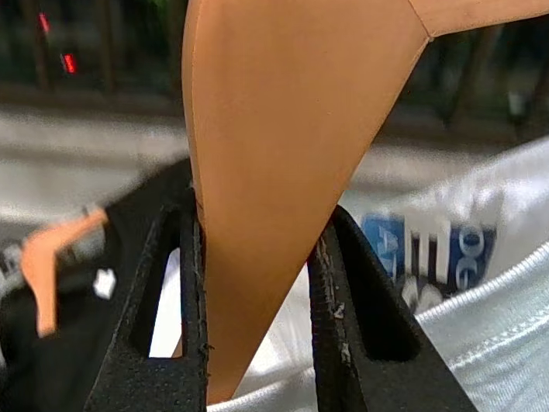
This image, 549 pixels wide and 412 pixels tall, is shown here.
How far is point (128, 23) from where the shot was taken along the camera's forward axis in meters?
0.875

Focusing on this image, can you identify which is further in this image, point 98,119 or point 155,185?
point 98,119

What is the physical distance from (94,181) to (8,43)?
30.2cm

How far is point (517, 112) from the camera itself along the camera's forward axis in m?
0.954

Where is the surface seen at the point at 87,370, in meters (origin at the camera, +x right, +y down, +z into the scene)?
(-0.191, 0.169, 0.489)

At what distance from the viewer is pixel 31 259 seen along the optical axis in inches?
22.94

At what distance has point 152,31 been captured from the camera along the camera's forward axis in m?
0.888

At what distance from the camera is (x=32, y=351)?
511mm

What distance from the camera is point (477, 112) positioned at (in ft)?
3.143

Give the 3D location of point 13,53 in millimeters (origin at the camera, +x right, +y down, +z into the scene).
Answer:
(-495, -291, 909)

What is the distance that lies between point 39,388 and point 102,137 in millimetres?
547

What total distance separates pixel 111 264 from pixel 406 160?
58.4 centimetres

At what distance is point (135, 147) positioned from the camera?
0.908m

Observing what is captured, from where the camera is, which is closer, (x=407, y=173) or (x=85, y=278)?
(x=85, y=278)

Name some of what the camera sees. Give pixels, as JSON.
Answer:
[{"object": "wooden hanger", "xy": [288, 136]}]

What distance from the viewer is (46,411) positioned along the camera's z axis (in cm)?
45.9

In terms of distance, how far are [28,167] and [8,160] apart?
4.4 centimetres

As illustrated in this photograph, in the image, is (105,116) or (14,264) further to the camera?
(105,116)
